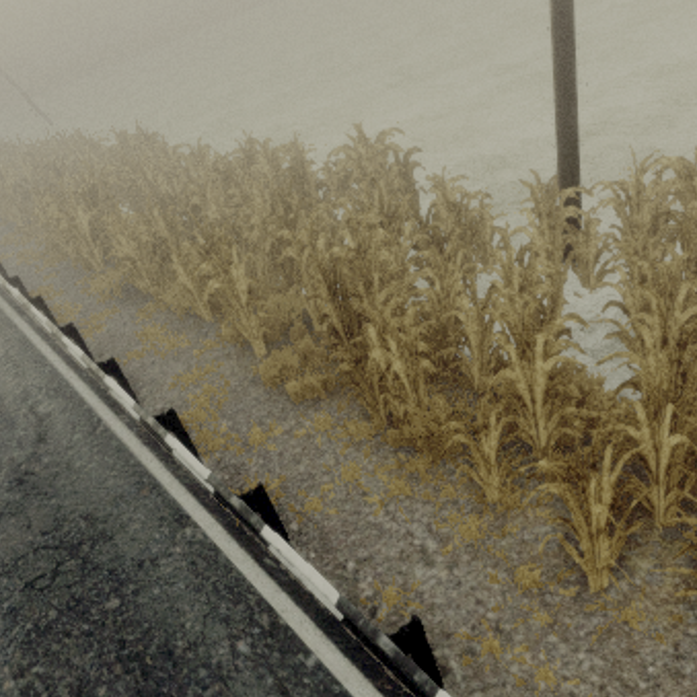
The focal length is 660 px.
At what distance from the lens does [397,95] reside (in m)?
22.1

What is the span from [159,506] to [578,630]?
14.6 ft

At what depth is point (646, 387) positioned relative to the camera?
16.4 ft

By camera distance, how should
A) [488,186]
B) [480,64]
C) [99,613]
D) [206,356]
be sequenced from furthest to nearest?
[480,64] > [488,186] > [206,356] > [99,613]

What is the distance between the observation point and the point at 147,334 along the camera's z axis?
37.1 feet

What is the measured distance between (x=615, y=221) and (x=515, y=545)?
22.5 feet

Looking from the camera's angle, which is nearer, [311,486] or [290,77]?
[311,486]

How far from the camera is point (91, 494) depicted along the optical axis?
25.5ft

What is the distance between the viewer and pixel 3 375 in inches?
441

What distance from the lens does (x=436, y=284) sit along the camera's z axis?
794cm

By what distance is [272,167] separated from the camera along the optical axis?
48.2ft

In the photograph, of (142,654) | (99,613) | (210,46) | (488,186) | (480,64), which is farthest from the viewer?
(210,46)

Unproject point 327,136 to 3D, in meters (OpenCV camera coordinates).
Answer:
(-0.74, -6.54, 20.40)

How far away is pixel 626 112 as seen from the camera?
49.0 ft

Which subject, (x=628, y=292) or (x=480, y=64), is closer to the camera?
(x=628, y=292)

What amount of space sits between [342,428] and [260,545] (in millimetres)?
1836

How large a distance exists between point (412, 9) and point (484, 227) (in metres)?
31.1

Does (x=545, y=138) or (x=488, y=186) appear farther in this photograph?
(x=545, y=138)

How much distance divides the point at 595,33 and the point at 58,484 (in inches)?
814

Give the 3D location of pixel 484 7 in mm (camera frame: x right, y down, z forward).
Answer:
(5942, -15425, 30656)

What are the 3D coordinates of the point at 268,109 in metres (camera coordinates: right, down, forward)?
(-3.36, -9.63, 26.43)
